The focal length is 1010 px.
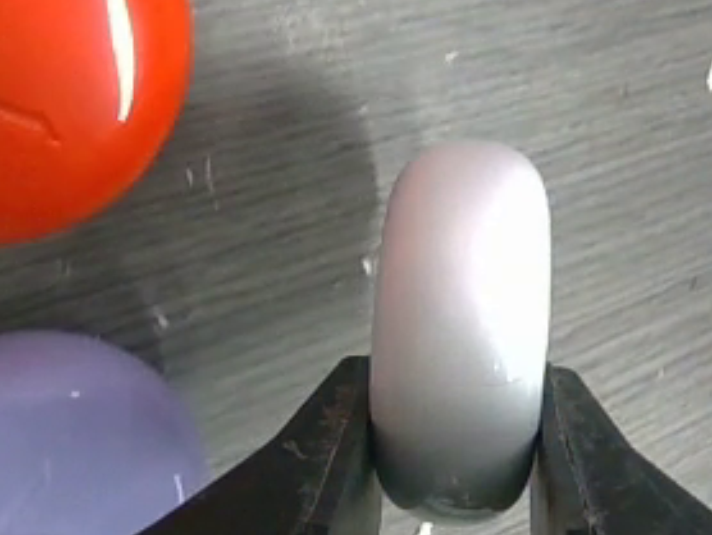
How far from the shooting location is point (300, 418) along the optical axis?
4.71 inches

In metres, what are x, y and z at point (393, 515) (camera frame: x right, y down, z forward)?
(0.007, 0.047, 0.189)

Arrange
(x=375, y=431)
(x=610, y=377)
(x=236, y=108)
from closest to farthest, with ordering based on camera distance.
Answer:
(x=375, y=431) → (x=236, y=108) → (x=610, y=377)

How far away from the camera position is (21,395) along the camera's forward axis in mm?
130

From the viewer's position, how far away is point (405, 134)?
16.3cm

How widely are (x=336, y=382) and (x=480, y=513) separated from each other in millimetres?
28

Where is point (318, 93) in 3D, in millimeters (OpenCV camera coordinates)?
(-5, -26, 154)

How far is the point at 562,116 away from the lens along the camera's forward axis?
0.577 ft

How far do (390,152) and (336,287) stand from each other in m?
0.02

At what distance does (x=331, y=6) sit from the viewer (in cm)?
15.0

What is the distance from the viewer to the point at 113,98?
0.390ft

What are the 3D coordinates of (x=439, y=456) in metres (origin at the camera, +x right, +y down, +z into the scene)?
(0.009, 0.021, 0.111)

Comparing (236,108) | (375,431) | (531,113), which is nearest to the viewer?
(375,431)

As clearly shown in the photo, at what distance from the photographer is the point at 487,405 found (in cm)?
10.9

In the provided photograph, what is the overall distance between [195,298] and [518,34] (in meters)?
0.07

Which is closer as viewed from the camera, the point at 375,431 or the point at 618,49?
the point at 375,431

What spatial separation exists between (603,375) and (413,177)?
0.10 metres

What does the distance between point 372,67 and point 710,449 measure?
0.425ft

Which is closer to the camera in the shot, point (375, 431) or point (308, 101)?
point (375, 431)

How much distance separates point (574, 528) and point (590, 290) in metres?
0.11

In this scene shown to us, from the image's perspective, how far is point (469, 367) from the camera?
0.11 meters

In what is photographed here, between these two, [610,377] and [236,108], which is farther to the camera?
[610,377]

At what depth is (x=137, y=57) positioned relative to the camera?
11.9cm
